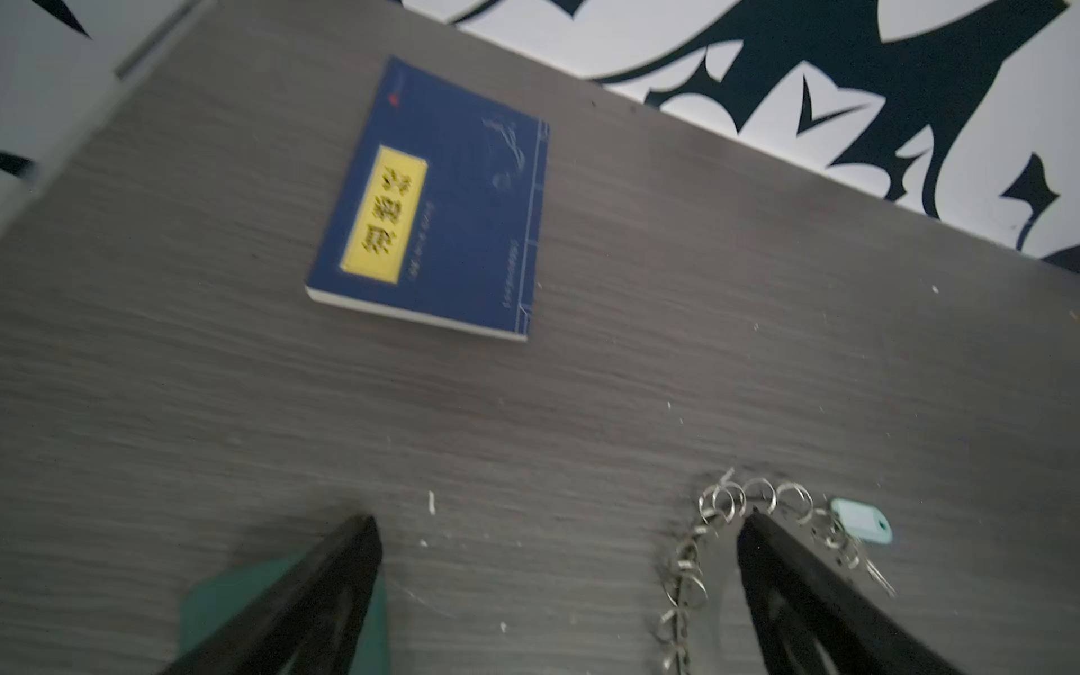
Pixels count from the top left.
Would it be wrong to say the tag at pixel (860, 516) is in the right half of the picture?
no
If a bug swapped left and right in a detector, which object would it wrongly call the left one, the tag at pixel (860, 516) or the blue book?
the tag
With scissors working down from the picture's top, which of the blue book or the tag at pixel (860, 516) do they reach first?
the blue book
